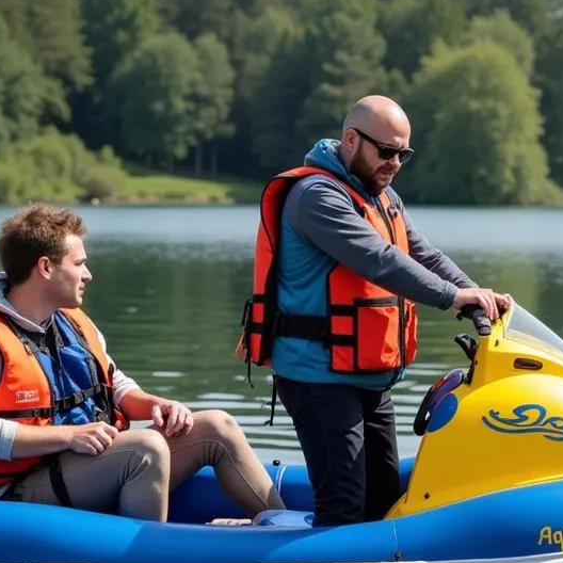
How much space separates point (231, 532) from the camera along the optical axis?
5.31 meters

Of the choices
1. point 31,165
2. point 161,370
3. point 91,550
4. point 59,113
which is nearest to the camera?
point 91,550

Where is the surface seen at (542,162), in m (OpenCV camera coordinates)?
(12.21, -5.55, 72.17)

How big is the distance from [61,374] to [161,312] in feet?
36.7

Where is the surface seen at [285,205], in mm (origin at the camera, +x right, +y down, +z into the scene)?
(13, -269, 5439)

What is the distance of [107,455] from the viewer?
5438mm

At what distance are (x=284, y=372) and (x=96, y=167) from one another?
211 ft

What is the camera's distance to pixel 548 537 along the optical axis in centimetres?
522

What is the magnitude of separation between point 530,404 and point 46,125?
76146mm

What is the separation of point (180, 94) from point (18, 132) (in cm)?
1241

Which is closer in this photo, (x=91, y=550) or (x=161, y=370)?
(x=91, y=550)

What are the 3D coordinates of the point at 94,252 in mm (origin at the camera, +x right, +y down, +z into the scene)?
(-3524, -551, 28800)

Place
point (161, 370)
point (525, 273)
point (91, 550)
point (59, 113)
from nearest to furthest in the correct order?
point (91, 550) < point (161, 370) < point (525, 273) < point (59, 113)

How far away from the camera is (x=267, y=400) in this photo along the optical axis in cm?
1057

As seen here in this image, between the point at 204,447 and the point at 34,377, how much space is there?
787mm

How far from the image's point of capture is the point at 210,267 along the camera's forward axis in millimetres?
24478

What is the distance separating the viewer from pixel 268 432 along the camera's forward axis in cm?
910

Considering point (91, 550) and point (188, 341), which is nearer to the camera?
point (91, 550)

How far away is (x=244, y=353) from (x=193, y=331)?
9.20 metres

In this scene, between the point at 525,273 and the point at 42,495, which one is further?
the point at 525,273

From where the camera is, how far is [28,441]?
5.27 meters

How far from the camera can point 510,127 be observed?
68.8 meters

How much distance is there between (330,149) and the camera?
550 cm
